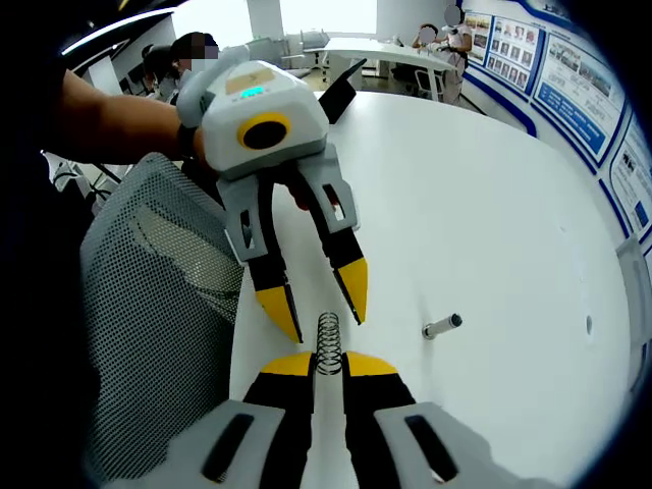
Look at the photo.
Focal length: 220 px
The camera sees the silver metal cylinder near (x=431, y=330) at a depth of 0.176 m.
